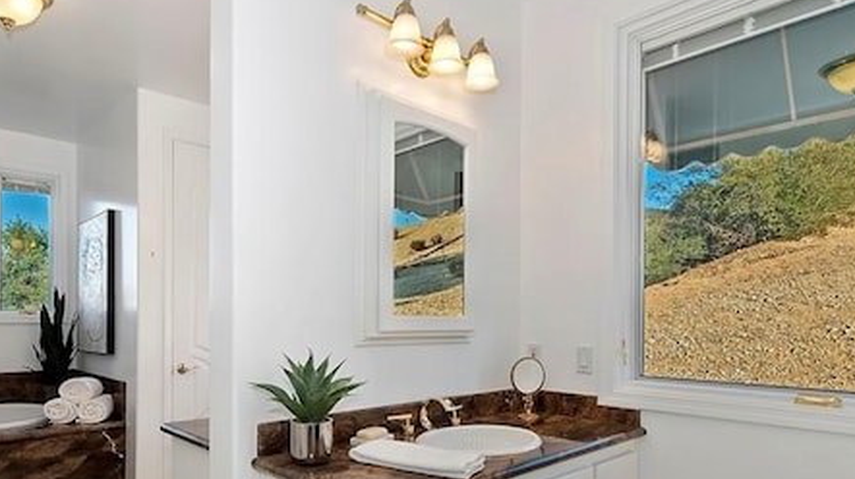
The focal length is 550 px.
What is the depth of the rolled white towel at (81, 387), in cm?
371.6
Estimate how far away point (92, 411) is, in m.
3.633
